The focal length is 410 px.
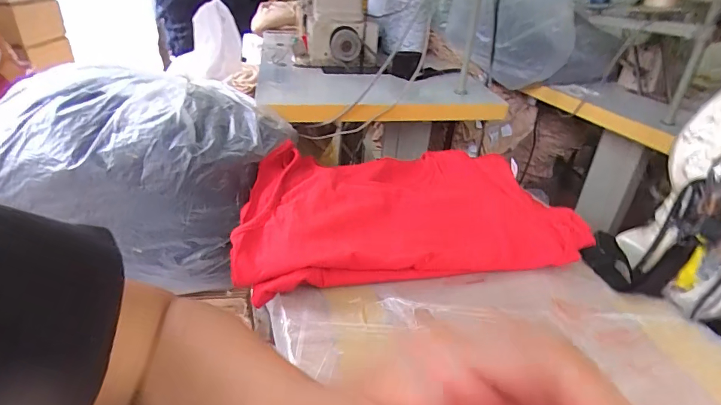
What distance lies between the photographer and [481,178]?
740mm

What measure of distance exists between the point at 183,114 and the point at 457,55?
0.754m

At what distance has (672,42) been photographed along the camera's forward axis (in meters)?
0.931

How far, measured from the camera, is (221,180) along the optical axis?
0.657 metres

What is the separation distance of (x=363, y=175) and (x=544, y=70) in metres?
0.598

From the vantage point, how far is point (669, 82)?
100.4cm

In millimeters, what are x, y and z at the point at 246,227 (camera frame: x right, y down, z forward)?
(-153, 33, 543)

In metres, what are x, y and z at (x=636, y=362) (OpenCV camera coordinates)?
(0.301, 0.174, 0.437)

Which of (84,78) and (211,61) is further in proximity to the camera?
(211,61)

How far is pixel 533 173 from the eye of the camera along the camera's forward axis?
4.826 feet

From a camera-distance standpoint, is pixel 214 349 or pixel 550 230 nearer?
pixel 214 349

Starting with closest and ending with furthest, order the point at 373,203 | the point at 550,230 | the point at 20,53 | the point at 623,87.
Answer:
the point at 550,230 → the point at 373,203 → the point at 623,87 → the point at 20,53

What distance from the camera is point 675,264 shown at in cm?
48.4

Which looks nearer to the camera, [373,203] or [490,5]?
[373,203]

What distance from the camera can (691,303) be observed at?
494 millimetres

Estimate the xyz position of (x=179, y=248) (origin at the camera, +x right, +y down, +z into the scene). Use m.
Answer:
(-0.302, 0.078, 0.678)

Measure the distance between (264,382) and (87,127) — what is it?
605 mm

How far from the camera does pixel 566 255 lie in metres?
0.573

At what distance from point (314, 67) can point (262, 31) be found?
0.489 m

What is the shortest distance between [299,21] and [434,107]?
0.570 m

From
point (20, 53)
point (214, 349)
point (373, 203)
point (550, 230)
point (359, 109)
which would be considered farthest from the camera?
point (20, 53)

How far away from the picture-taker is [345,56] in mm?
977

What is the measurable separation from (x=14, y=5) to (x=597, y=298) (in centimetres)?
206.5
